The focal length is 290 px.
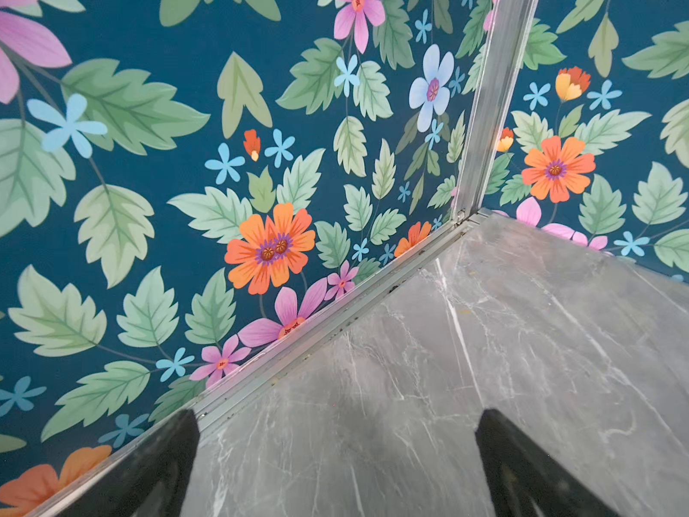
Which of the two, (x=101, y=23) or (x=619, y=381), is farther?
(x=619, y=381)

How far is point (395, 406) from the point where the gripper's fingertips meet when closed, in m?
0.172

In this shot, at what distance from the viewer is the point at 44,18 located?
5.72 inches

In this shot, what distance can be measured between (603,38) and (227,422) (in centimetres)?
55.3

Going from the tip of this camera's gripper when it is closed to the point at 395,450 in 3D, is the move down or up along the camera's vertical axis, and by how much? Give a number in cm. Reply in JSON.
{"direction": "down", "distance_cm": 8.6}

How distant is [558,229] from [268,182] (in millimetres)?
446

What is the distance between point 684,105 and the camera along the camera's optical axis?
0.321 meters

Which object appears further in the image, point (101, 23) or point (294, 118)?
point (294, 118)

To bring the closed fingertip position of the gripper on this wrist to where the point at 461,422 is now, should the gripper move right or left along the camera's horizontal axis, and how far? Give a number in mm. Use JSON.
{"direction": "right", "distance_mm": 97}

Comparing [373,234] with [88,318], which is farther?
[373,234]

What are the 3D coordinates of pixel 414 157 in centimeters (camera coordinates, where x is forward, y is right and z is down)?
(40.6, 9.7, -13.1)

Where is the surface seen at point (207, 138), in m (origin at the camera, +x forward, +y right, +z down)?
(0.219, -0.104, -0.085)

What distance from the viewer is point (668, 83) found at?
0.323 meters

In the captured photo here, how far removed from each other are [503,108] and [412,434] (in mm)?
444

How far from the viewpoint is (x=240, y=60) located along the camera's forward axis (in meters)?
0.213

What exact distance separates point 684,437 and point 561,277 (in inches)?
6.83

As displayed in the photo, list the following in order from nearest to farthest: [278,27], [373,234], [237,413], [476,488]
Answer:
[476,488], [278,27], [237,413], [373,234]

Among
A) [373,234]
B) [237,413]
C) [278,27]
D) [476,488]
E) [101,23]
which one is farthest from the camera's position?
[373,234]

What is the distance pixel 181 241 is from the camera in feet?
0.775

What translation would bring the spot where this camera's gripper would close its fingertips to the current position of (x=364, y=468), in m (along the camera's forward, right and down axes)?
(0.119, 0.017, 0.093)

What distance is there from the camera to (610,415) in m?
0.236

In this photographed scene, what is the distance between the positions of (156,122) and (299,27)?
5.15 inches

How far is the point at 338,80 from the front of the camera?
0.276 m

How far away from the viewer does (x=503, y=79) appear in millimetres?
415

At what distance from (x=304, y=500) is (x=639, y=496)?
0.226 meters

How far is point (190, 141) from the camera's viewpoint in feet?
0.695

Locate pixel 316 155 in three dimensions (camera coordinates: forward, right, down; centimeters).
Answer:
(29.4, -2.9, -9.7)
